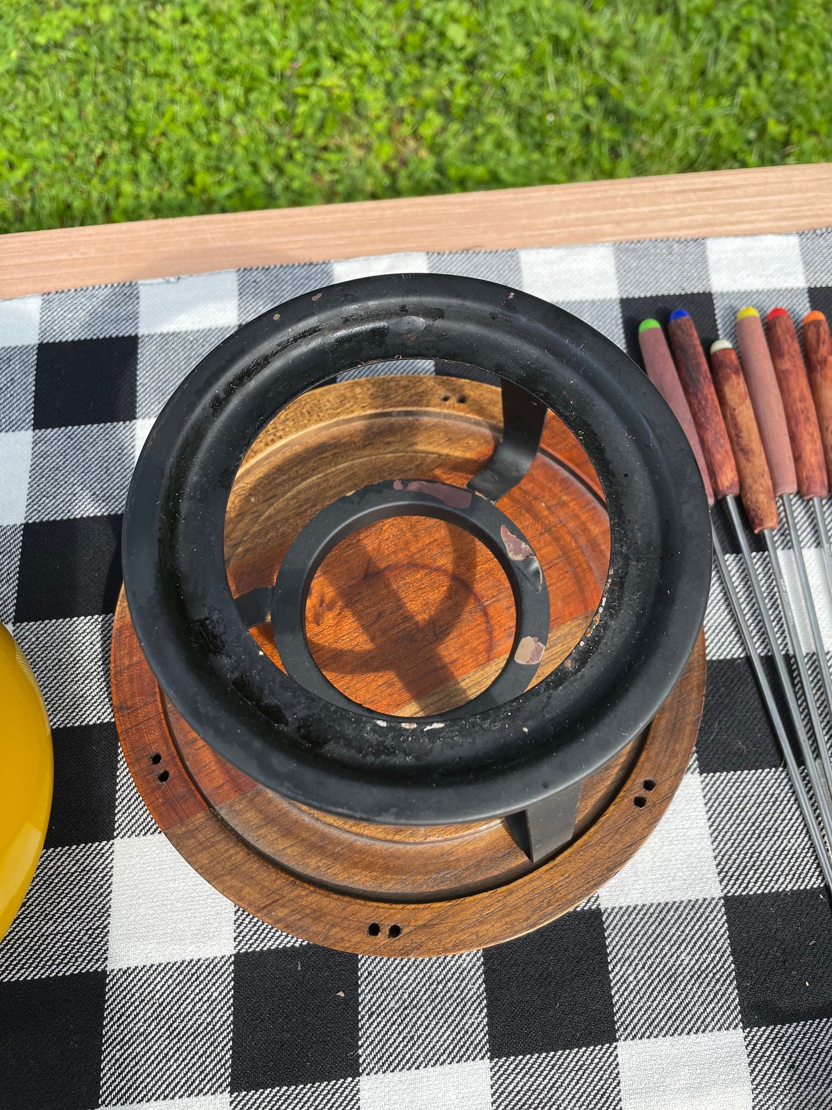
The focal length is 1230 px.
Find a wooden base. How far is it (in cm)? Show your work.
Pixel: (401, 679)
Edge pixels: (383, 950), (423, 382)
Size in the image = √((423 − 383)² + (950 − 382)²) = 569 px
Real size ≈ 21.2 cm
Distance = focal length × real size / size in the image = 1230 × 21.2 / 569 = 45.8 cm
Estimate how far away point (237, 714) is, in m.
0.37
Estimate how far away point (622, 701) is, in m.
0.37
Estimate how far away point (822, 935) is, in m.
0.46
